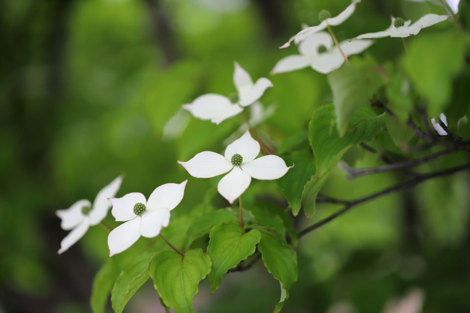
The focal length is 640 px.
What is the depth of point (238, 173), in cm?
43.3
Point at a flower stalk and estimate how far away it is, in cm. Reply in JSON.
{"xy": [337, 43], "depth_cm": 47.7}
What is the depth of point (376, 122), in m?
0.44
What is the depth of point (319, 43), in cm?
50.8
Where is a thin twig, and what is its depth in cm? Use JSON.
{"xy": [392, 166], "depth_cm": 49.3}
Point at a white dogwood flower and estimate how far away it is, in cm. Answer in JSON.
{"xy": [236, 166], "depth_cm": 43.9}
